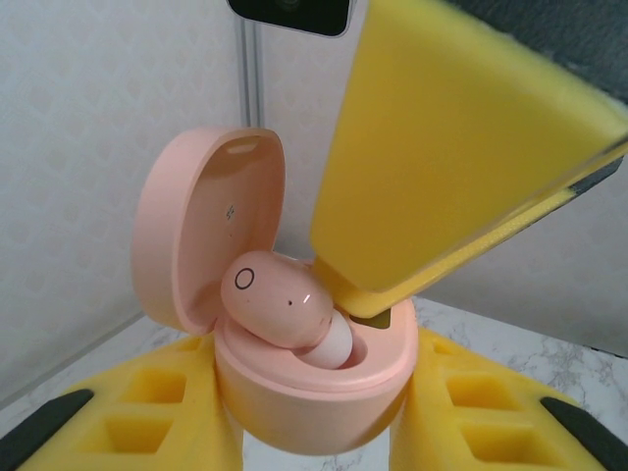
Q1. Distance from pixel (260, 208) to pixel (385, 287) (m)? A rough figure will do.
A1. 0.06 m.

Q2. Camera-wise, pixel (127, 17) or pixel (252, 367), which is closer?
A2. Pixel (252, 367).

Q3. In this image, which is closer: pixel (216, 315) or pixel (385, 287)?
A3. Pixel (385, 287).

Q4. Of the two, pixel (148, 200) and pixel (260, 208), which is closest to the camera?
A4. Pixel (148, 200).

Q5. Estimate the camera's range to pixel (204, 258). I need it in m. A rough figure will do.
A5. 0.08 m.

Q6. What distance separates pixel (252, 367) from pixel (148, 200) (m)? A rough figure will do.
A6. 0.03 m.

